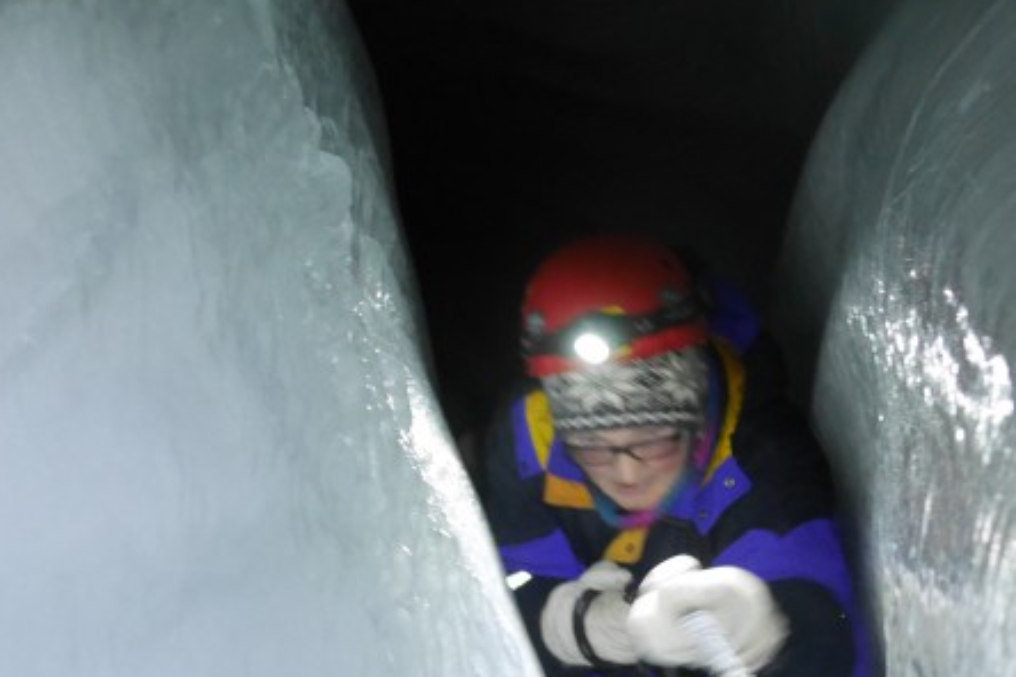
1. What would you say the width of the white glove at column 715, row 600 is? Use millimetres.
Maybe 110mm.
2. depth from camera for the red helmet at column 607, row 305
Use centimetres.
Approximately 238.6cm.
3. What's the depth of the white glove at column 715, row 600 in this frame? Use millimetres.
Close to 2267mm.
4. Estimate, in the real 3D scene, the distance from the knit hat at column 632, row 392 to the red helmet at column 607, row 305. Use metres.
Looks like 0.108m.
